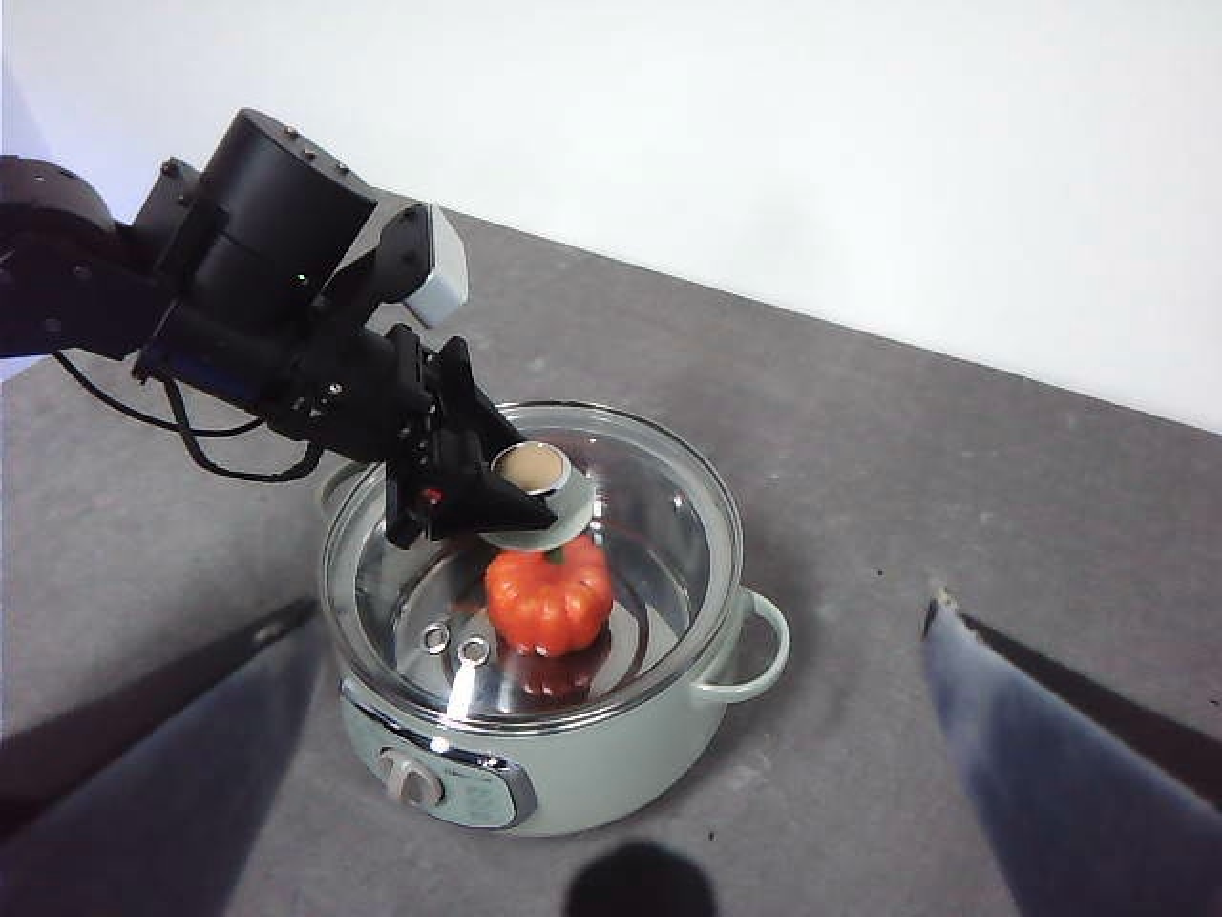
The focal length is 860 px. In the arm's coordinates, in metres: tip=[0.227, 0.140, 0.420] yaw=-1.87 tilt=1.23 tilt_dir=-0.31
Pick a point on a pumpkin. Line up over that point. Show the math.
Pumpkin: at (548, 597)
Going straight down, the gripper lands: below the image
Error right in the image ~ -0.034 m
Error up in the image ~ 0.244 m
Image right, in the arm's axes = (cos(yaw), sin(yaw)) = (cos(-1.87), sin(-1.87)) = (-0.295, -0.956)
Image up, in the arm's axes = (-sin(yaw), cos(yaw)) = (0.956, -0.295)
Move = error right * image right + error up * image up = -0.034 * (-0.295, -0.956) + 0.244 * (0.956, -0.295) = (0.243, -0.039) m
Goal = tip + move = (0.227, 0.140) + (0.243, -0.039) = (0.470, 0.101) m
Distance to move = sqrt(0.243**2 + (-0.039)**2) = 0.246 m
Lined up already (within 0.02 m)? 0.246 >= 0.02, so no
